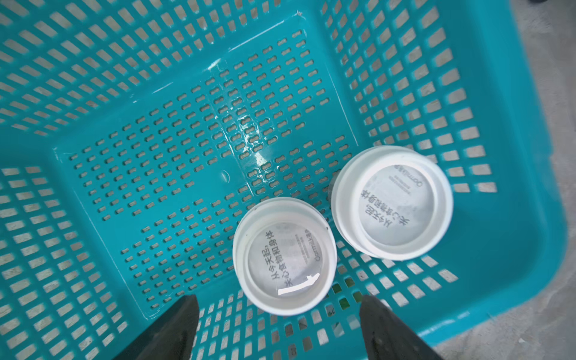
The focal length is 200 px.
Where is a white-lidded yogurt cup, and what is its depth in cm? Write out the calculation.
Location: (285, 246)
Edge pixels: (234, 264), (335, 247)
Span in pixels = √((335 - 234)² + (264 - 247)²) = 102 px
True span ≈ 6.4 cm
Depth = focal length × true span / span in pixels = 200 × 6.4 / 102 = 12.5 cm
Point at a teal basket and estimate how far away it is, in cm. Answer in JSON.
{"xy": [178, 110], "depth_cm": 18.9}
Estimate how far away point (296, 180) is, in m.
0.195
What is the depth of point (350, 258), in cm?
17.0
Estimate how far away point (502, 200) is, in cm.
11.6
